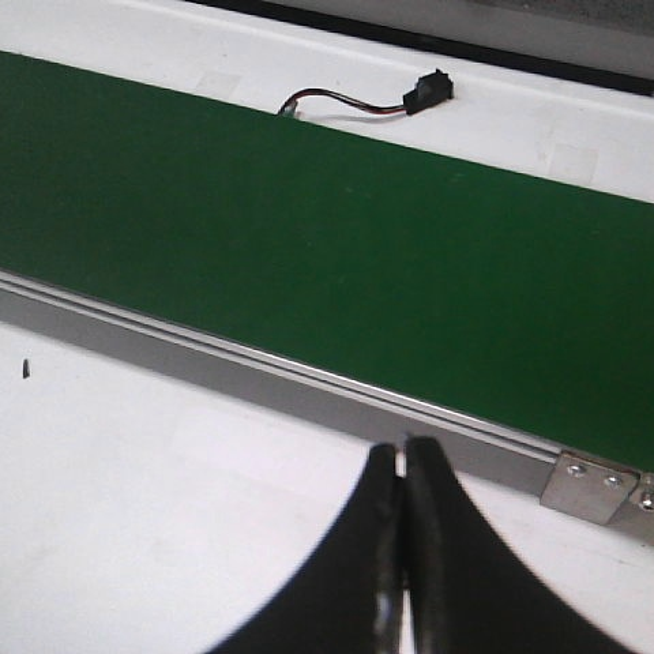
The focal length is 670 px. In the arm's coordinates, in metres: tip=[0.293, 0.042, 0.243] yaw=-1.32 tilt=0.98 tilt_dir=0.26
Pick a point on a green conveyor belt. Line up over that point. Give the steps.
Green conveyor belt: at (650, 337)
Where the gripper would land: (421, 653)
Gap right in the picture ≈ 0.111 m
Gap up in the picture ≈ 0.130 m
Picture right, in the arm's axes = (cos(yaw), sin(yaw)) = (cos(-1.32), sin(-1.32)) = (0.248, -0.969)
Picture up, in the arm's axes = (-sin(yaw), cos(yaw)) = (0.969, 0.248)
Move = gap right · picture right + gap up · picture up = 0.111 · (0.248, -0.969) + 0.130 · (0.969, 0.248) = (0.153, -0.075) m
Target = tip + move = (0.293, 0.042) + (0.153, -0.075) = (0.446, -0.033) m
Length of the move = √(0.153² + (-0.075)²) = 0.170 m
Already lined up (within 0.02 m)? 0.170 ≥ 0.02, so no
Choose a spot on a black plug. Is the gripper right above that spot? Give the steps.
Black plug: at (432, 89)
Where the gripper would land: (421, 653)
Gap right in the picture ≈ 0.019 m
Gap up in the picture ≈ 0.383 m
Picture right, in the arm's axes = (cos(yaw), sin(yaw)) = (cos(-1.32), sin(-1.32)) = (0.248, -0.969)
Picture up, in the arm's axes = (-sin(yaw), cos(yaw)) = (0.969, 0.248)
Move = gap right · picture right + gap up · picture up = 0.019 · (0.248, -0.969) + 0.383 · (0.969, 0.248) = (0.376, 0.077) m
Target = tip + move = (0.293, 0.042) + (0.376, 0.077) = (0.669, 0.119) m
Length of the move = √(0.376² + 0.077²) = 0.384 m
Lined up (within 0.02 m)? 0.384 ≥ 0.02, so no
